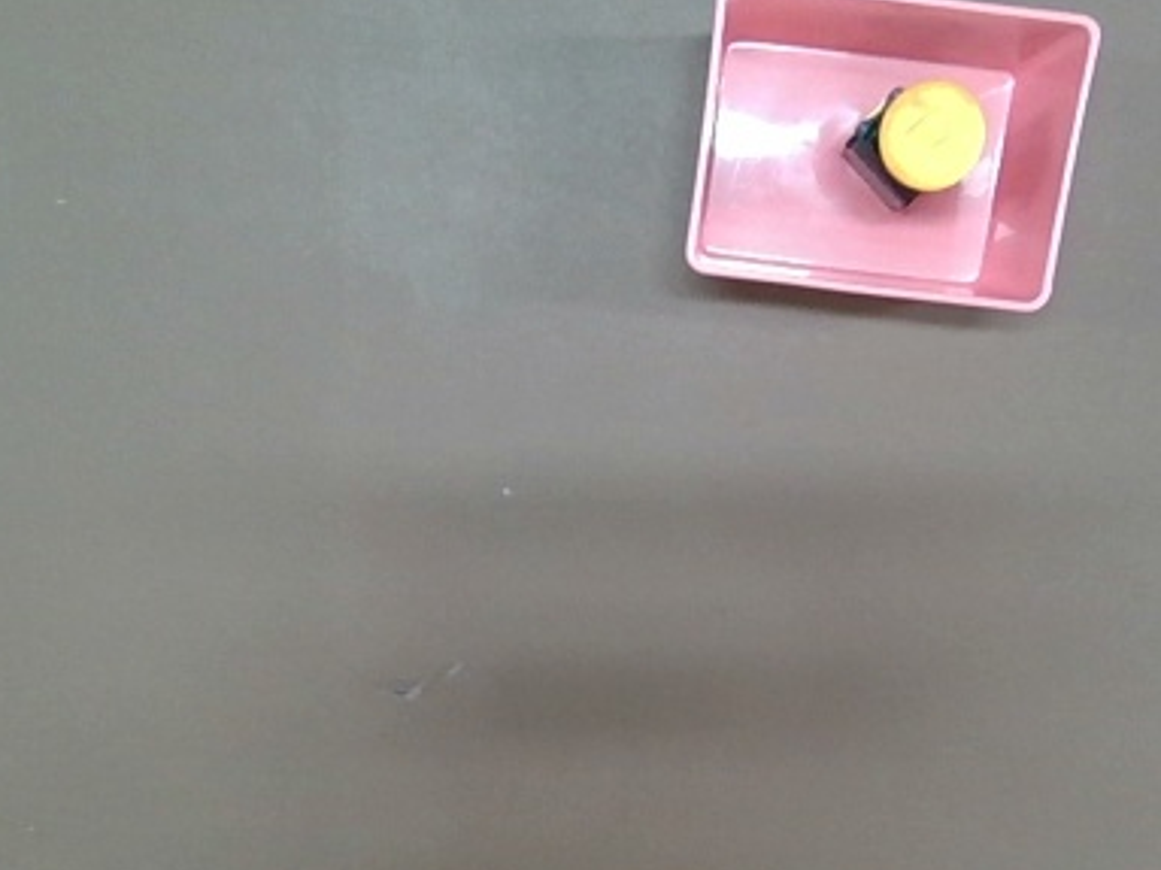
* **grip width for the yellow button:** 4 cm.
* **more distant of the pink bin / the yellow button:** The pink bin.
